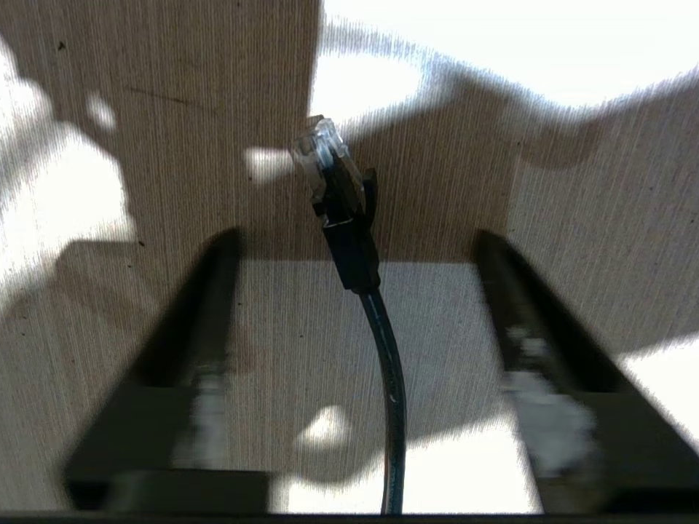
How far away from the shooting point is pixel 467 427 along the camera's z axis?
0.17 metres

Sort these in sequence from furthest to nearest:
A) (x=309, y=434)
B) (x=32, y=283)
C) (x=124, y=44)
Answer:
(x=309, y=434)
(x=32, y=283)
(x=124, y=44)

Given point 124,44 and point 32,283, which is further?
point 32,283

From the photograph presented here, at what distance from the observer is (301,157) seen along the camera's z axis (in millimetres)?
118

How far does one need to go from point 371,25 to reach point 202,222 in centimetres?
6.7

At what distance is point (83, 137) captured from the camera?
0.393ft

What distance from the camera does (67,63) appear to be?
11.2cm

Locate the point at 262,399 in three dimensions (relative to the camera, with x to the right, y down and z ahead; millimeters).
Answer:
(-31, 48, 162)

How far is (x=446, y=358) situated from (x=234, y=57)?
110 mm

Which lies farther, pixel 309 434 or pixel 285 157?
pixel 309 434

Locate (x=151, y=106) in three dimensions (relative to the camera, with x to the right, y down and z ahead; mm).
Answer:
(-51, -40, 118)

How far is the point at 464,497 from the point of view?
0.19 metres

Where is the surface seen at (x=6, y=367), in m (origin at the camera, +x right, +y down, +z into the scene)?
(-0.115, 0.036, 0.150)

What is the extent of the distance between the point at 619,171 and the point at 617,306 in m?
0.04

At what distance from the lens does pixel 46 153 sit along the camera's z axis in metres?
0.12

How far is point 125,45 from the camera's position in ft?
0.36

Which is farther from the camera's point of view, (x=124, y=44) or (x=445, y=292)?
(x=445, y=292)

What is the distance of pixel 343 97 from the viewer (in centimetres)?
12.0

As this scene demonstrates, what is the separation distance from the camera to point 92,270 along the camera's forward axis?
0.448ft

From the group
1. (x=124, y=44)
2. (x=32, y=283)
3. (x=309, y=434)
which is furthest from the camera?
(x=309, y=434)

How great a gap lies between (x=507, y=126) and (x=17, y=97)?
0.12 meters

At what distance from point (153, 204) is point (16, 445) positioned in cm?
11.4

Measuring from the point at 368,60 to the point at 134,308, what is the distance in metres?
0.10
